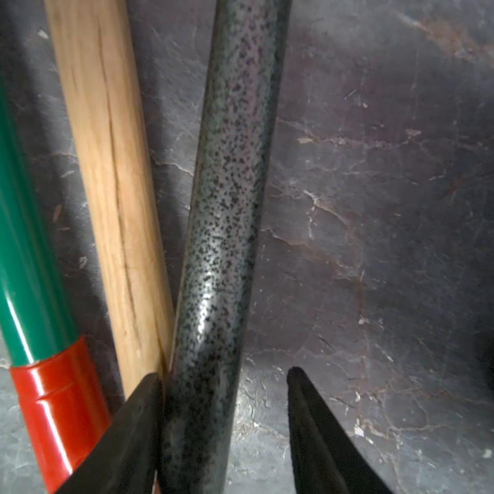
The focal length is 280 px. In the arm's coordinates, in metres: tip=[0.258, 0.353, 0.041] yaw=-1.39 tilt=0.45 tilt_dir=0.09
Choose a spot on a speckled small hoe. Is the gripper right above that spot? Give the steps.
Speckled small hoe: at (250, 24)
Where the gripper would land: (225, 399)
Gap right in the picture ≈ 0.004 m
Gap up in the picture ≈ 0.106 m
Picture right, in the arm's axes = (cos(yaw), sin(yaw)) = (cos(-1.39), sin(-1.39)) = (0.180, -0.984)
Picture up, in the arm's axes = (-sin(yaw), cos(yaw)) = (0.984, 0.180)
Move = gap right × picture right + gap up × picture up = 0.004 × (0.180, -0.984) + 0.106 × (0.984, 0.180) = (0.105, 0.015) m
Target = tip + move = (0.258, 0.353) + (0.105, 0.015) = (0.363, 0.368) m
Length of the move = √(0.105² + 0.015²) = 0.106 m
Lined up (within 0.02 m)? 0.106 ≥ 0.02, so no
